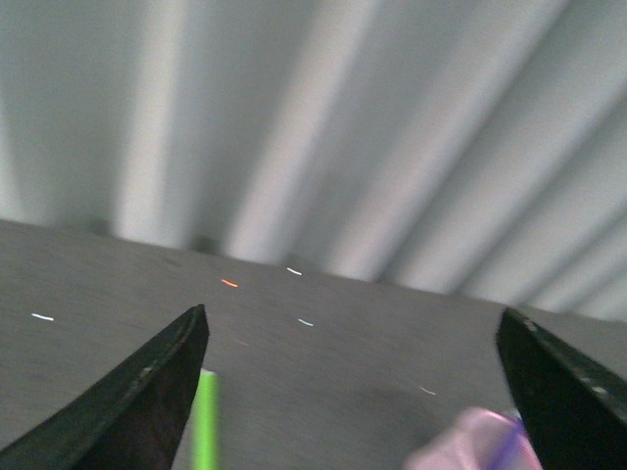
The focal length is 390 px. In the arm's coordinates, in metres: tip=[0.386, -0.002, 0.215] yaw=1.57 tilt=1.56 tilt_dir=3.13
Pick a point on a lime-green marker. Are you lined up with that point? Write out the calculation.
Lime-green marker: at (206, 455)
Where the gripper would land if lowered straight down: below the picture
Offset right in the picture ~ -0.002 m
Offset up in the picture ~ 0.118 m
Picture right, in the arm's axes = (cos(yaw), sin(yaw)) = (cos(1.57), sin(1.57)) = (0.001, 1.000)
Picture up, in the arm's axes = (-sin(yaw), cos(yaw)) = (-1.000, 0.001)
Move = offset right * picture right + offset up * picture up = -0.002 * (0.001, 1.000) + 0.118 * (-1.000, 0.001) = (-0.118, -0.002) m
Target = tip + move = (0.386, -0.002) + (-0.118, -0.002) = (0.268, -0.004) m
Distance to move = sqrt((-0.118)**2 + (-0.002)**2) = 0.118 m
Lined up (within 0.02 m)? 0.118 >= 0.02, so no
